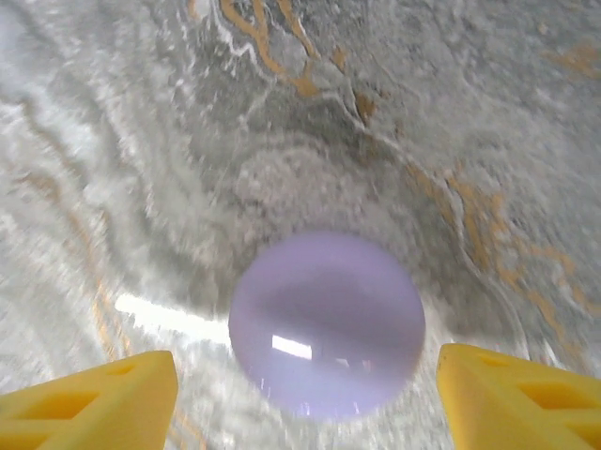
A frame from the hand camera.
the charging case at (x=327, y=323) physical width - 5.2 cm
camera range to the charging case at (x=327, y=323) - 8.8 cm
